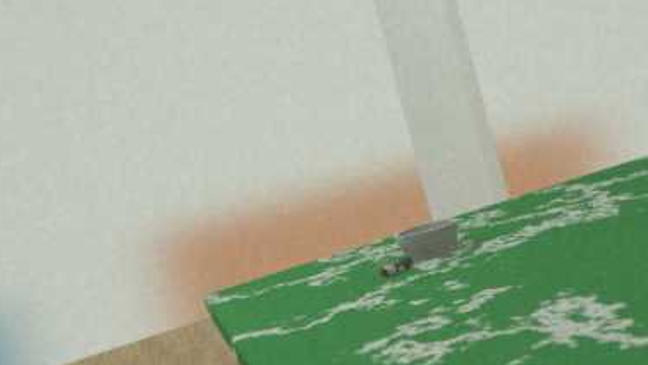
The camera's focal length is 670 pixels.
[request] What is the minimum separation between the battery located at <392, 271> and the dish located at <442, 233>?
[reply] 1.7 centimetres
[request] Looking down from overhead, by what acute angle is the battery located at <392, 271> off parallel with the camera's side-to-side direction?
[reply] 46 deg
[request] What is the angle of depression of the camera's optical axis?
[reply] 1 deg
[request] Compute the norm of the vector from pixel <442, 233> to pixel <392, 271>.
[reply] 8.9 centimetres
